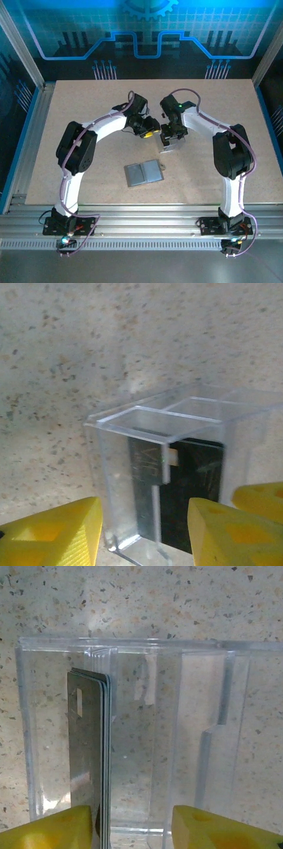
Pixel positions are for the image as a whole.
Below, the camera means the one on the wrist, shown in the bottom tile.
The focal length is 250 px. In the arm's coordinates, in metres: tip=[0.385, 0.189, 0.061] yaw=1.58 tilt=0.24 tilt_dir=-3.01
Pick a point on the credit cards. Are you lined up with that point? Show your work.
Credit cards: pixel (90, 753)
Going straight down, the gripper lands at: (133, 767)
Gap right in the image ≈ -0.016 m
Gap up in the image ≈ 0.023 m
Image right, in the arm's axes = (cos(yaw), sin(yaw)) = (cos(1.58), sin(1.58)) = (-0.009, 1.000)
Image up, in the arm's axes = (-sin(yaw), cos(yaw)) = (-1.000, -0.009)
Move = gap right × image right + gap up × image up = -0.016 × (-0.009, 1.000) + 0.023 × (-1.000, -0.009) = (-0.023, -0.016) m
Goal = tip + move = (0.385, 0.189) + (-0.023, -0.016) = (0.362, 0.173) m
Distance to move = √((-0.023)² + (-0.016)²) = 0.028 m
Lined up (within 0.02 m)? 0.028 ≥ 0.02, so no
